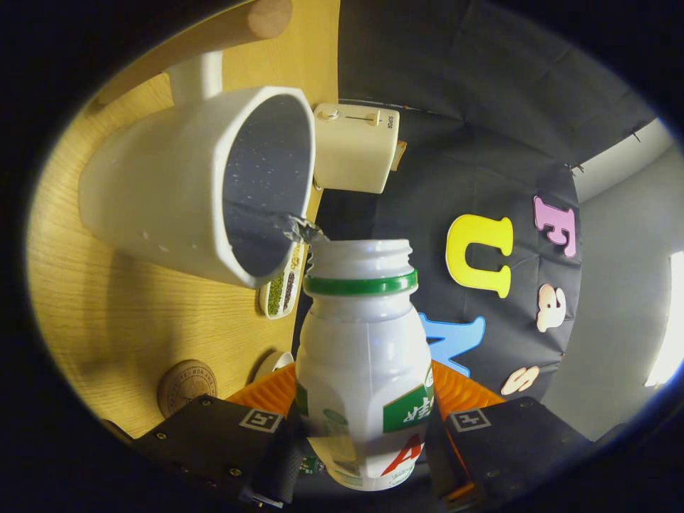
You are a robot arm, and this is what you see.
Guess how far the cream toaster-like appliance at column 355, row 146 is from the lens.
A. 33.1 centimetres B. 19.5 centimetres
A.

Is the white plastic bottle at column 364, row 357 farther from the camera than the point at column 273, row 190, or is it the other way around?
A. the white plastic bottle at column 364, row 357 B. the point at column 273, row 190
B.

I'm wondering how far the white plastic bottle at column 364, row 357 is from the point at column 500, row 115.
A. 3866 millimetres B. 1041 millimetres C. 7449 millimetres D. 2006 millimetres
B.

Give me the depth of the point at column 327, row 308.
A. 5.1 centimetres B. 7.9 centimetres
B.

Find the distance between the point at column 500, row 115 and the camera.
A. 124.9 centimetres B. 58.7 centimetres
B.

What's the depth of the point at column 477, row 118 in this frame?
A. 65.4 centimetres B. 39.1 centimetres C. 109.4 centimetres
A.

